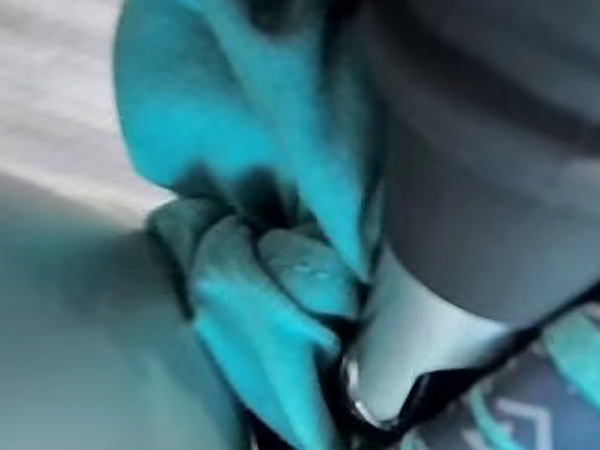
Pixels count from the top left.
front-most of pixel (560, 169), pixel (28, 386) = pixel (560, 169)
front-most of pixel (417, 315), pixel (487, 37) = pixel (487, 37)
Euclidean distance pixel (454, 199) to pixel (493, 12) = 24 mm
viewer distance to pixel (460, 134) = 67 mm
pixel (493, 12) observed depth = 61 mm
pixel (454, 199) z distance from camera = 73 mm
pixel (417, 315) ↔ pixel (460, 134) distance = 30 mm
